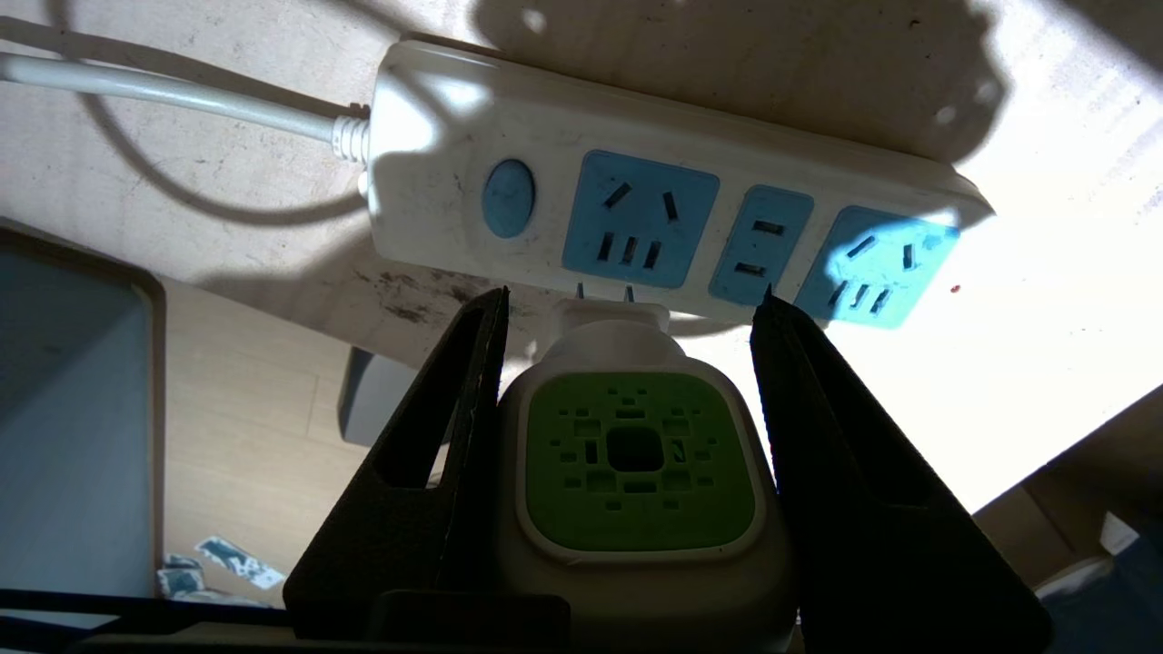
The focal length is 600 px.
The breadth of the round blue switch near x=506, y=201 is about 0.013 m.
